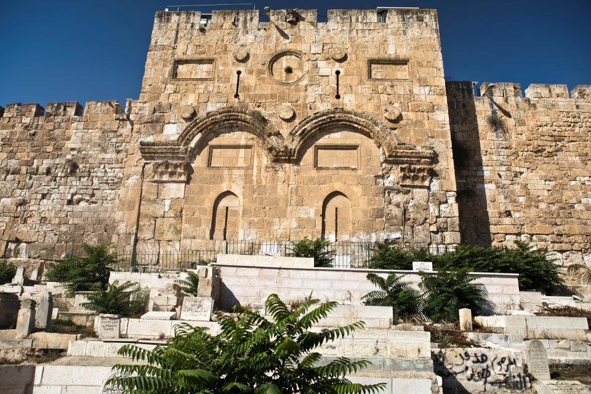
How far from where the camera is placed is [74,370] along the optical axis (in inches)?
234

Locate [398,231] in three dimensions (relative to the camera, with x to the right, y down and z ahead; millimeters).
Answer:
(2924, 986, 13078)

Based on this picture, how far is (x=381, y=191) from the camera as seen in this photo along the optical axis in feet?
44.3

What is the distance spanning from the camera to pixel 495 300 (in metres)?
10.1

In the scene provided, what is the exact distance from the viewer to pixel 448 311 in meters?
9.04

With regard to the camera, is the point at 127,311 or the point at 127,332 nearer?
the point at 127,332

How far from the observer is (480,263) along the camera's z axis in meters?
11.0

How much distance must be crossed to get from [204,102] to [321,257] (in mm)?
6463

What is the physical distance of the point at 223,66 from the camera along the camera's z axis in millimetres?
14836

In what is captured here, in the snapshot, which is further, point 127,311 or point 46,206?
point 46,206

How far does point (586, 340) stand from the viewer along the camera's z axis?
26.8ft

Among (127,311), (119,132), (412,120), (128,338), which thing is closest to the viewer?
(128,338)

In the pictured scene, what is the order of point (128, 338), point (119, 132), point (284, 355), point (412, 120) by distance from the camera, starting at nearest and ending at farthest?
1. point (284, 355)
2. point (128, 338)
3. point (412, 120)
4. point (119, 132)

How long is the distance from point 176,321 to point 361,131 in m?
8.58

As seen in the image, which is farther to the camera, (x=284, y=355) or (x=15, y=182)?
(x=15, y=182)

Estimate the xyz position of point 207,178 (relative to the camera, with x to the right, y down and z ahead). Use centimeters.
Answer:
(-264, -57, 1389)

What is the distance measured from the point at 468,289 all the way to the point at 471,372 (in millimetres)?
3101

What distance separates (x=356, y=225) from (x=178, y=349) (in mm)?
9482

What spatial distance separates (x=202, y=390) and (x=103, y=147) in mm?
14401

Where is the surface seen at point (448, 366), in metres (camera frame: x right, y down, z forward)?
(2.19, 2.43, 6.62)

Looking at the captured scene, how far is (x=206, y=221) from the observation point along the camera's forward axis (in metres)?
13.5

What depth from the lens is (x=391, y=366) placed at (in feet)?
19.8

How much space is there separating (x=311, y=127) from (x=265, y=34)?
146 inches
